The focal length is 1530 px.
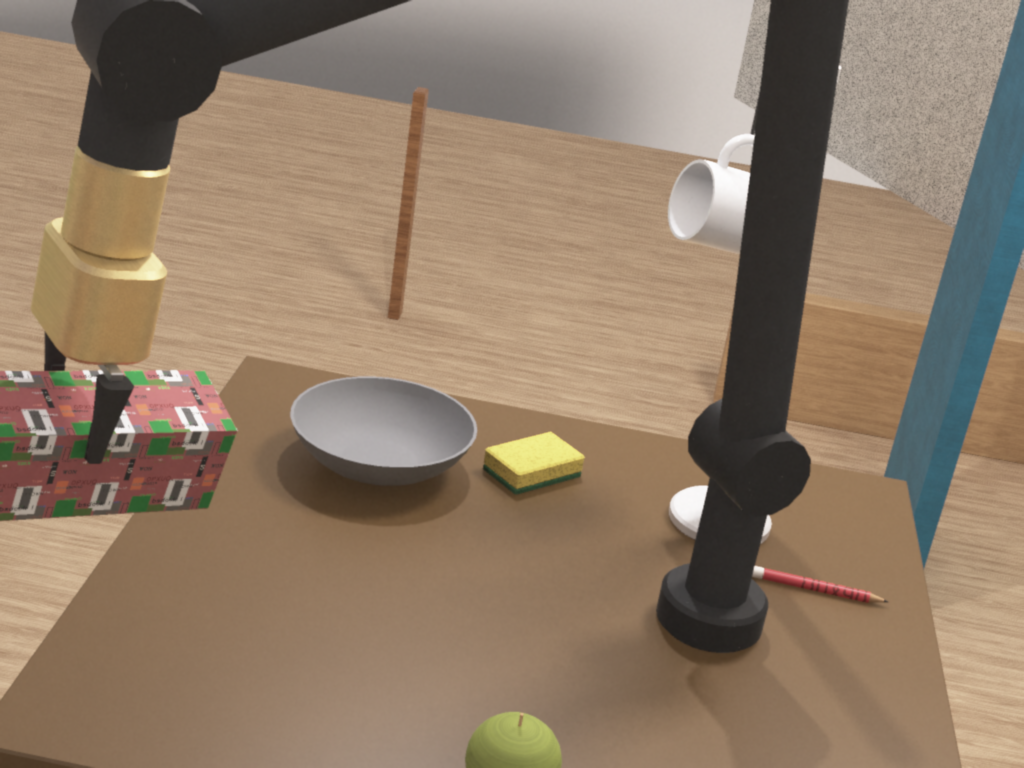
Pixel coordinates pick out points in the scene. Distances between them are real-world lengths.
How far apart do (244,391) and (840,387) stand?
2.462 meters

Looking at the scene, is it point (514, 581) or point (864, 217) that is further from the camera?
point (864, 217)

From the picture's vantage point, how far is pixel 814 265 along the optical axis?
490.0cm

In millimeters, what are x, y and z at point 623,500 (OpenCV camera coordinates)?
(111, 115, 1517)

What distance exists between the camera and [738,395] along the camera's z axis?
48.03 inches

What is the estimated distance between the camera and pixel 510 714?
1099mm

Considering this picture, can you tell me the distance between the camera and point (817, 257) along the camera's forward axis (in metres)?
4.970

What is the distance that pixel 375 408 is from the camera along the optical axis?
156.9 cm

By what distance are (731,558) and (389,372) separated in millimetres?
2566

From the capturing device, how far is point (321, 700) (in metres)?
1.179

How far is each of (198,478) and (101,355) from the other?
137mm

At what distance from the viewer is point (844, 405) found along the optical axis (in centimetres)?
383.1

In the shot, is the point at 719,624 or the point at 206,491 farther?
the point at 719,624

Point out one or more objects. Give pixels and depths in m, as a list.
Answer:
- pen (816,585): 1.412 m
- bowl (382,429): 1.560 m

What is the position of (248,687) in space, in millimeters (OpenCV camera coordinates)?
(-203, 234, 1180)

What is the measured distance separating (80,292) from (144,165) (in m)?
0.085

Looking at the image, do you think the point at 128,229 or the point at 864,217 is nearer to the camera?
the point at 128,229

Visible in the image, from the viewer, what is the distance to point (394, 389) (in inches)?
61.96
